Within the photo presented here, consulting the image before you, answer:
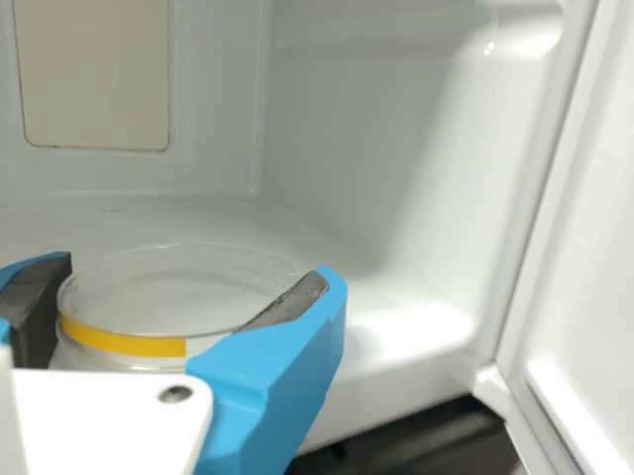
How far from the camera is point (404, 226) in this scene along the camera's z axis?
0.802 ft

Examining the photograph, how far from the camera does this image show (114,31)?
31.9 centimetres

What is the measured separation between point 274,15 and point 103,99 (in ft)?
0.48

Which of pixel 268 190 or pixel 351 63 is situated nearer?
pixel 351 63

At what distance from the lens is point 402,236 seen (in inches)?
9.70

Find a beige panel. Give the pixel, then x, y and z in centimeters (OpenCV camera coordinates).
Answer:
[95,74], at (-16.0, -11.7, 32.4)

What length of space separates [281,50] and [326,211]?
0.14 m

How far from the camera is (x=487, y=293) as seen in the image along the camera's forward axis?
0.20 m

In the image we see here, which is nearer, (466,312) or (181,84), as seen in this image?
(466,312)

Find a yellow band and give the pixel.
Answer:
(124, 341)

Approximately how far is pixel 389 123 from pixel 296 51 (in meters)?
0.12

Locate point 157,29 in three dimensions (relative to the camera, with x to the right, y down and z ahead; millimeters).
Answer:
(-118, -153, 331)

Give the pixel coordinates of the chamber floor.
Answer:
[396, 327]

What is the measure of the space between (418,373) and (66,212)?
0.880 feet

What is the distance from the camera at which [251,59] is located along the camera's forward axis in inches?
14.55

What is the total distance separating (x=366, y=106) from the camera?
0.884 ft

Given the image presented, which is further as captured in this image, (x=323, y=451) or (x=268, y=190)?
(x=268, y=190)

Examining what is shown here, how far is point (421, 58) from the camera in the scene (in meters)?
0.23

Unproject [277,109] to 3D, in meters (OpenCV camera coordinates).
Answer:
(-0.032, -0.105, 0.368)

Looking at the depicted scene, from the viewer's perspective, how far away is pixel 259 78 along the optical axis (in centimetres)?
37.6
